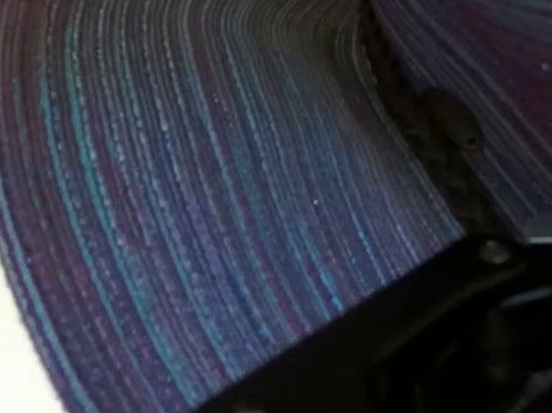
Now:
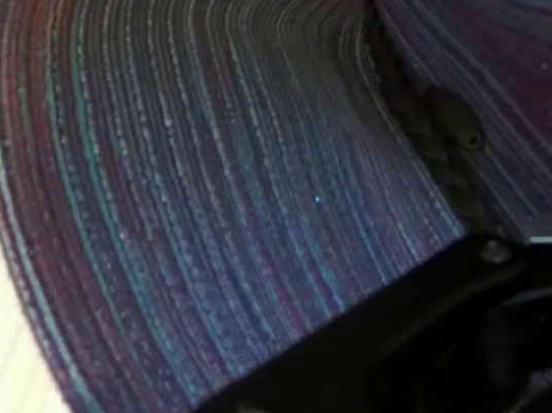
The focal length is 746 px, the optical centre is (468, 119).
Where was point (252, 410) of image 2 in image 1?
on the gripper
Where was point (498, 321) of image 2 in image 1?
on the gripper
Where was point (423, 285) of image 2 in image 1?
on the gripper
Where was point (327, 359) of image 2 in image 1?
on the gripper
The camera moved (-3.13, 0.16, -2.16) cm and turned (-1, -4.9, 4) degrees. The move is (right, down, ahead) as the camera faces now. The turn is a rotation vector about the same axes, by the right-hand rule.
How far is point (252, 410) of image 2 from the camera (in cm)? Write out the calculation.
Match in image 1: it moves with the camera, so can't triangulate
Depth by eye ~ 8.7 cm
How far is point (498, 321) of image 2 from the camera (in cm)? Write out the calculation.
Match in image 1: it moves with the camera, so can't triangulate
Depth by eye ~ 11.7 cm
